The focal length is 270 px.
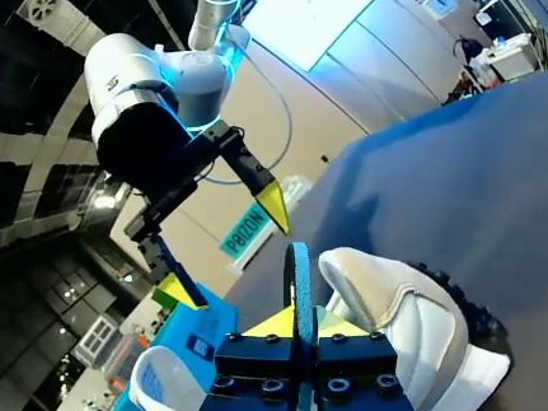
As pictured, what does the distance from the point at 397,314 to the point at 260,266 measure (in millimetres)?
755

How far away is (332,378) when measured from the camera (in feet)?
0.223

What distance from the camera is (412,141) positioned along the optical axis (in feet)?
1.471

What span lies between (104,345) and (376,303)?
334.0 centimetres

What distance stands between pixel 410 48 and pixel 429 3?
0.728 metres

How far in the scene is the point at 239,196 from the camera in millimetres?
2378

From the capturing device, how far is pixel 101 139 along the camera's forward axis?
0.521ft

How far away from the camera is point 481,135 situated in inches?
10.09

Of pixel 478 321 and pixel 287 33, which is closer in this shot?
pixel 478 321

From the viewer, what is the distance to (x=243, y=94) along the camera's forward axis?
6.887 ft

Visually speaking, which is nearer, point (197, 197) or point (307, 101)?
point (307, 101)

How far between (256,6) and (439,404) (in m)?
2.153

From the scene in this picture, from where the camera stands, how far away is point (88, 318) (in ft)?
19.918

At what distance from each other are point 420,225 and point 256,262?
721mm

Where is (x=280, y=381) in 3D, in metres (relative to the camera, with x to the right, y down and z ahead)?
(0.000, 0.051, 0.066)

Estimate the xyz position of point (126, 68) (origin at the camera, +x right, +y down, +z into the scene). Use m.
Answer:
(-0.168, -0.149, 0.238)

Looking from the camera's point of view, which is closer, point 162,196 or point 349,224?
point 162,196

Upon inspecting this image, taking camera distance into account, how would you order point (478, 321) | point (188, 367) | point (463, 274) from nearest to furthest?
point (478, 321) → point (463, 274) → point (188, 367)

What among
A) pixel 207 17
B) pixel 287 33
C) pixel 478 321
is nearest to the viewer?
pixel 478 321

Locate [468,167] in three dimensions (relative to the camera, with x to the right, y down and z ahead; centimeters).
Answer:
(22.2, -4.5, 24.9)

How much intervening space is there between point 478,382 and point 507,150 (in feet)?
0.757

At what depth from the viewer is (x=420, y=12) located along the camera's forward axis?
198.5 centimetres

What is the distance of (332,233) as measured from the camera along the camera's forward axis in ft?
1.637
